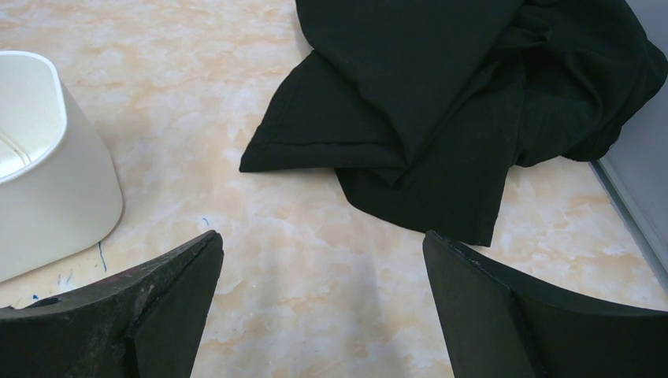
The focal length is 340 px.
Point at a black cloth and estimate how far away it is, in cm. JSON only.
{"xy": [443, 90], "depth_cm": 21.1}
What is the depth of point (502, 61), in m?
0.240
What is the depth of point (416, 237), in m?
0.237
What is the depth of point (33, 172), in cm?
15.6
